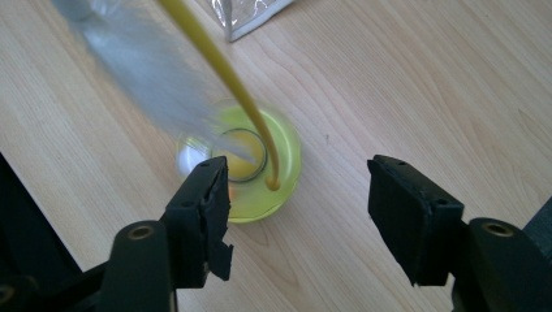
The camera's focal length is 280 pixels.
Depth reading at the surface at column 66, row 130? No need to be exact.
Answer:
23 centimetres.
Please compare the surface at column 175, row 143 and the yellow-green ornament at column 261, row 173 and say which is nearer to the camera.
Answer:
The yellow-green ornament at column 261, row 173.
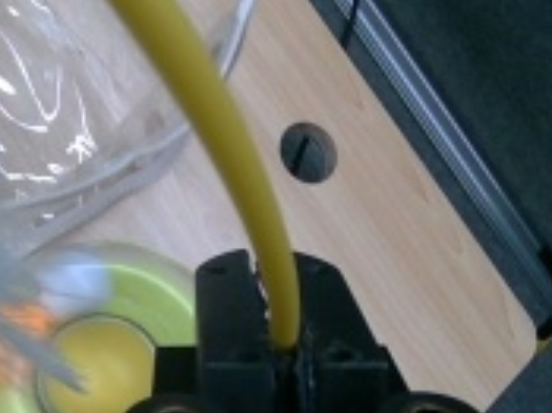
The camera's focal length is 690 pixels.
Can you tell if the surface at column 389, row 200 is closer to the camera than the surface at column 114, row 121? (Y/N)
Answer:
N.
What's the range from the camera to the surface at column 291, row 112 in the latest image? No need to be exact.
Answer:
54 centimetres.
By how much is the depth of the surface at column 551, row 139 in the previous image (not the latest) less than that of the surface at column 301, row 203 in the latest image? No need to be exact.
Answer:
23 centimetres.
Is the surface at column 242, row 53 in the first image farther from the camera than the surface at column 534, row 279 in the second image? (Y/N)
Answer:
N.
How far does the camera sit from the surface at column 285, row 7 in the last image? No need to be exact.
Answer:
56 centimetres.
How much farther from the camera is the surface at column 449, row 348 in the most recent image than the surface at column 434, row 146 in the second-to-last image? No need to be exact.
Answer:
28 centimetres.
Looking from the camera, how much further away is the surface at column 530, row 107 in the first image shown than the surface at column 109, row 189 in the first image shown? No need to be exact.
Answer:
7 centimetres.
